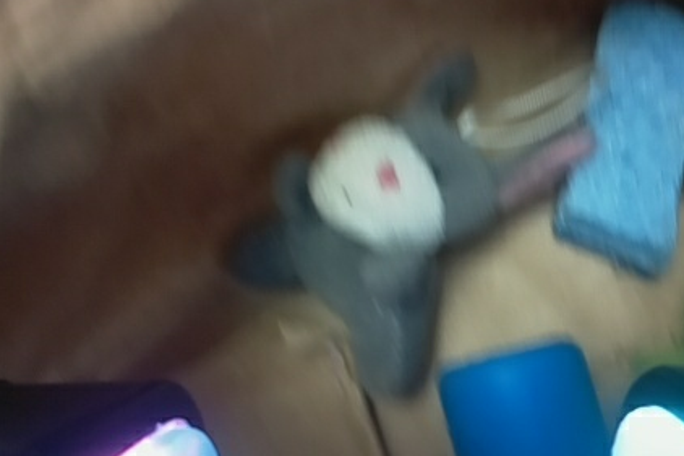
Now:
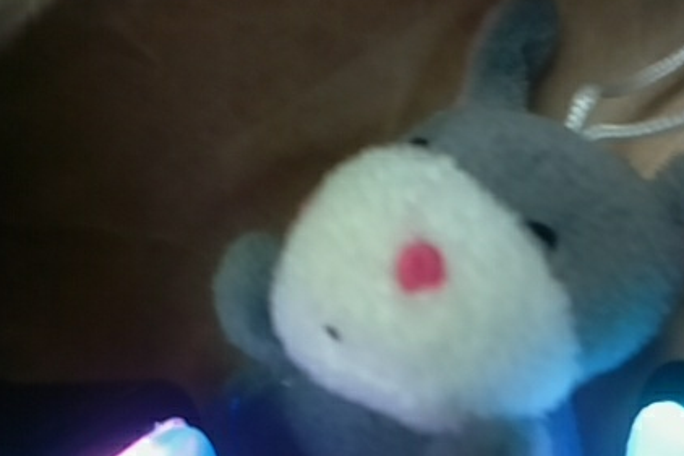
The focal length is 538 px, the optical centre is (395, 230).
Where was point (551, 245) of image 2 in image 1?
[441, 178]
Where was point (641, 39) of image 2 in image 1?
[517, 88]
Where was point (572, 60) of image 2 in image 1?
[479, 91]
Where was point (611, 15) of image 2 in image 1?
[505, 71]
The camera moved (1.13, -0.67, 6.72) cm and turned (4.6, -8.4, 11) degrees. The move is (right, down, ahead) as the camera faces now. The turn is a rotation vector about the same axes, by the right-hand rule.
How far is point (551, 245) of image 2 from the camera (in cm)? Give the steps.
In image 1: (441, 178)
Lens distortion: small
Corrected for the turn = (441, 178) rotated by (-4.6, 8.4, -11) degrees = (514, 205)
Disparity in y = 205 - 245 = -40 px
Pixels from centre = 205 - 230 = -25 px
Depth = (focal length × move down - pixels from centre × move ahead) / disparity = (538 × (-0.67) - (-25) × 6.72) / (-40) = (-360.46 - (-168)) / (-40) = -192.46 / (-40) = 4.8 cm
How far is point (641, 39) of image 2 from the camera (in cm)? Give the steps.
In image 1: (517, 88)
Lens distortion: small
Corrected for the turn = (517, 88) rotated by (-4.6, 8.4, -11) degrees = (573, 100)
Disparity in x = 573 - 641 = -68 px
Pixels from centre = 573 - 395 = 178 px
Depth = (focal length × move right - pixels from centre × move ahead) / disparity = (538 × 1.13 - 178 × 6.72) / (-68) = (607.94 - 1196.16) / (-68) = -588.22 / (-68) = 8.7 cm
